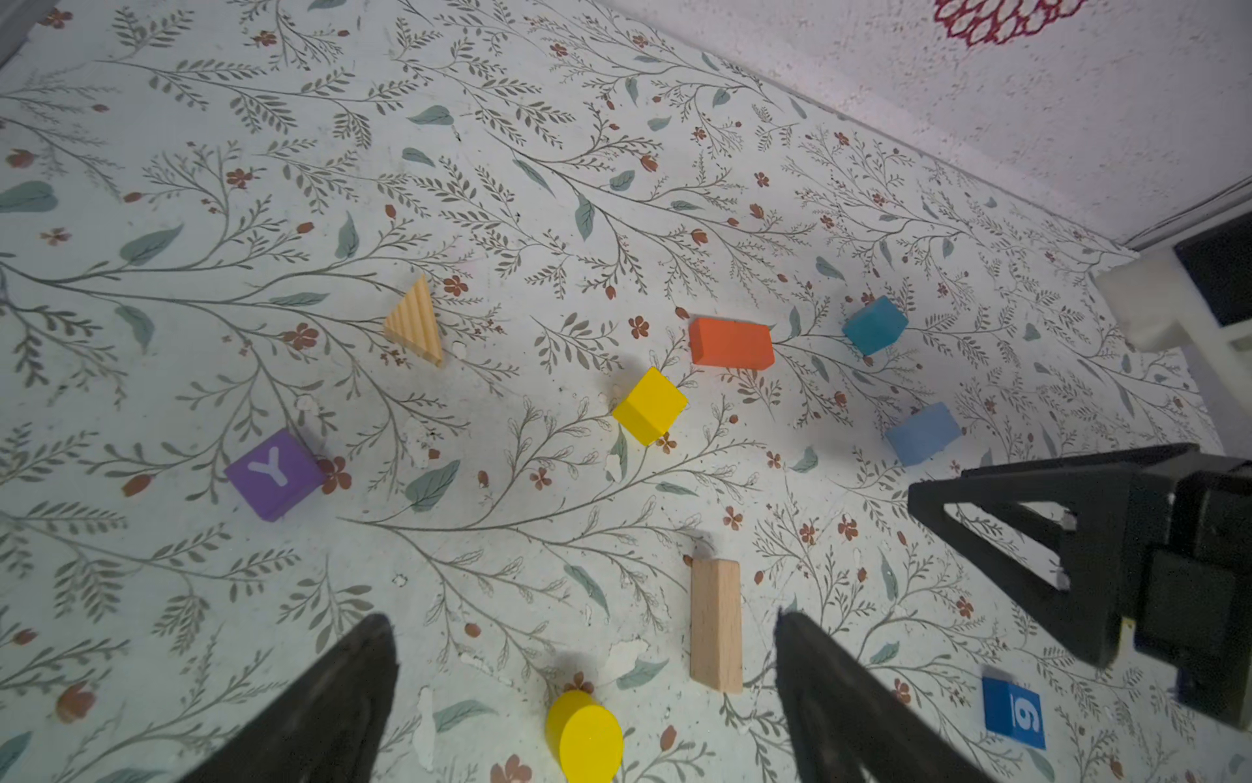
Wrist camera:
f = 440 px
true distance the yellow cube at <654, 403> to the teal cube at <876, 327>	219 millimeters.
farther from viewpoint the yellow cylinder vs the teal cube at <876, 327>	The teal cube.
distance from camera to the yellow cube at <654, 403>	265 millimeters.
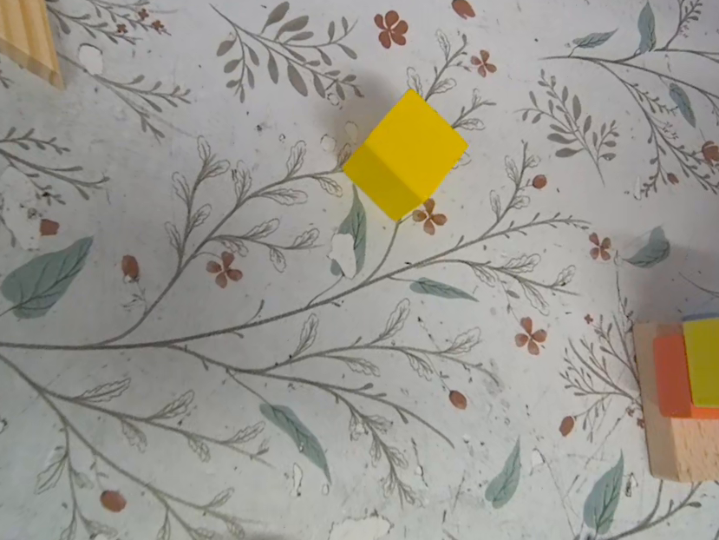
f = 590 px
true distance the tan ridged triangle at <0, 12> to the yellow cube at <410, 149>	148 millimeters.
distance from camera to the yellow cube at <410, 149>	213 millimeters.
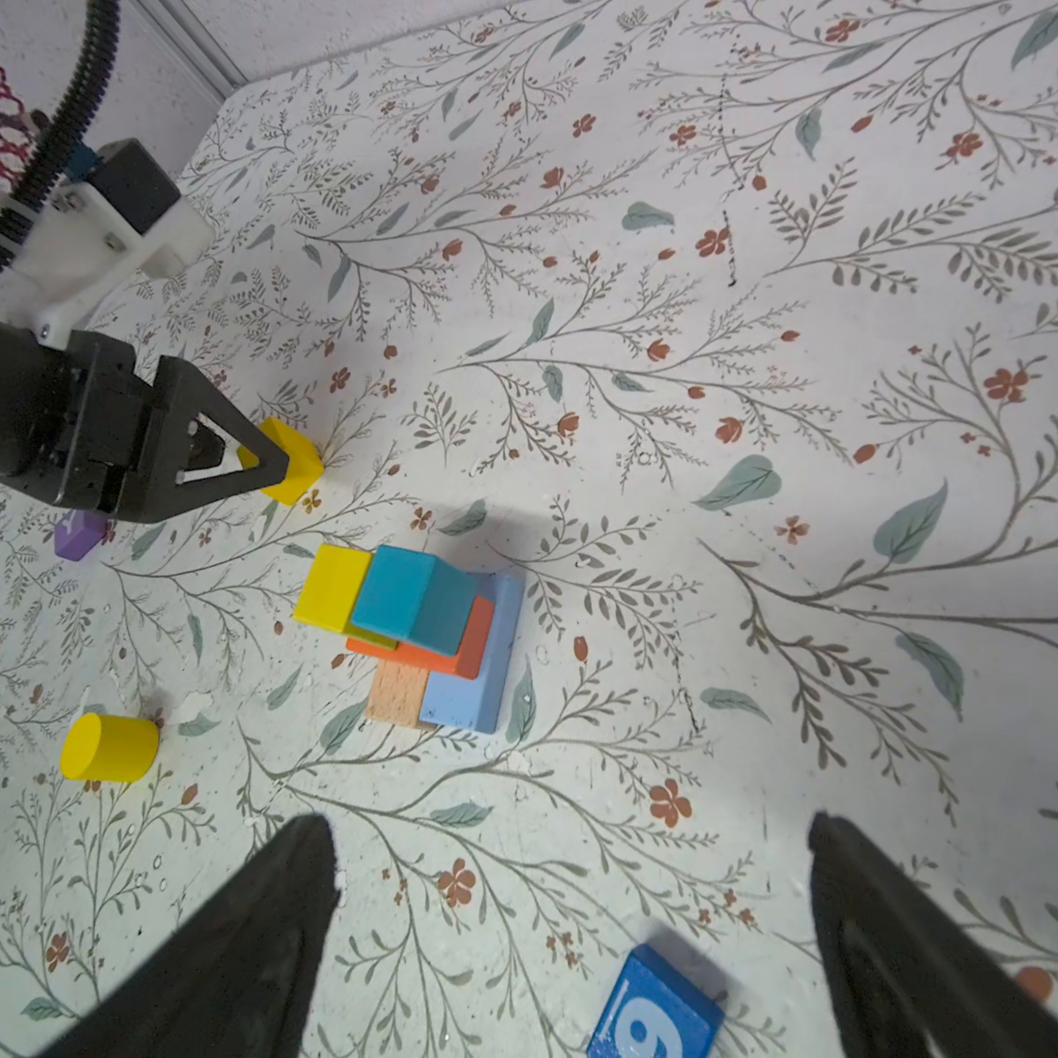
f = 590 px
true distance the yellow brick at <339, 563> to the blue cube at <662, 1019>	175 millimeters.
distance from camera to the light blue block at <415, 600>	206 millimeters.
